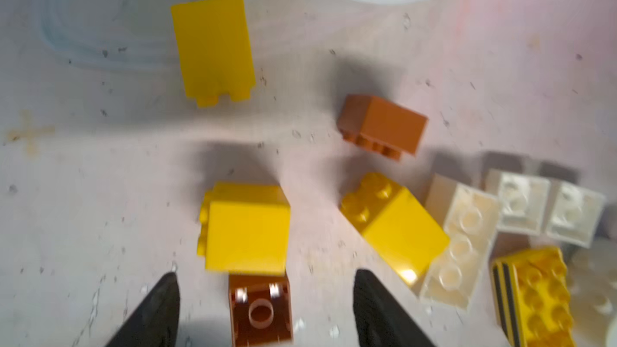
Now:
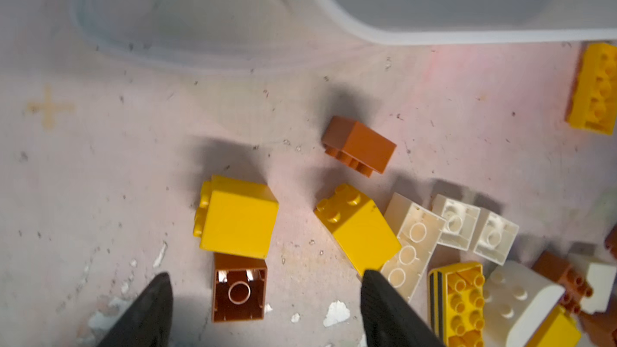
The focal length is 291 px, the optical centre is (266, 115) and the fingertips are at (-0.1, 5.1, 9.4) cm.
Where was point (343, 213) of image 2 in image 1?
[372, 208]
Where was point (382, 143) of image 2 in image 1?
[409, 118]
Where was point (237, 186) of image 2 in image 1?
[243, 192]
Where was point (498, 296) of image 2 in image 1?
[587, 284]
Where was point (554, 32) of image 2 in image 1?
out of view
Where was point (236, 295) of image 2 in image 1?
[258, 315]
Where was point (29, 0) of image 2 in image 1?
out of view
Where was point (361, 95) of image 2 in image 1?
[377, 65]
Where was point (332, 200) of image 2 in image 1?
[358, 194]
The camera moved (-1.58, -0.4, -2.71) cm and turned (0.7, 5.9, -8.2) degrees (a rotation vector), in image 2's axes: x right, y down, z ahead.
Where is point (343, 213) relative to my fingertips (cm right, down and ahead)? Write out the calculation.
Same point in image 1: (372, 208)
Lens distortion: small
With the camera's turn undone = (372, 208) rotated by (-0.7, -5.9, 8.2) degrees = (326, 221)
Parallax in x = 326 − 343 = -17 px
Pixels from centre = 326 − 266 = 60 px
Depth = (focal length × move right − pixels from centre × move ahead) / parallax = (291 × (-1.58) − 60 × (-2.71)) / (-17) = (-459.78 − (-162.6)) / (-17) = -297.18 / (-17) = 17.5 cm
Right of the camera ≈ 4.7 cm
Down from the camera ≈ 5.4 cm
Offset = (right, down, depth) − fingertips = (4.7, 5.4, 17.5) − (-0.1, 5.1, 9.4) = (4.8, 0.3, 8.1) cm
Is that point where the fingertips would close? no
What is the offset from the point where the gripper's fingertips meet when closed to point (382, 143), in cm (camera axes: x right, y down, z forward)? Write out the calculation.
Same point in image 1: (409, 118)
Lens distortion: small
With the camera's turn undone = (409, 118) rotated by (-0.7, -5.9, 8.2) degrees = (372, 139)
Parallax in x = 372 − 382 = -10 px
Pixels from centre = 372 − 266 = 106 px
Depth = (focal length × move right − pixels from centre × move ahead) / parallax = (291 × (-1.58) − 106 × (-2.71)) / (-10) = (-459.78 − (-287.26)) / (-10) = -172.52 / (-10) = 17.3 cm
Right of the camera ≈ 6.9 cm
Down from the camera ≈ 1.5 cm
Offset = (right, down, depth) − fingertips = (6.9, 1.5, 17.3) − (-0.1, 5.1, 9.4) = (7.0, -3.6, 7.9) cm
Is that point where the fingertips would close? no
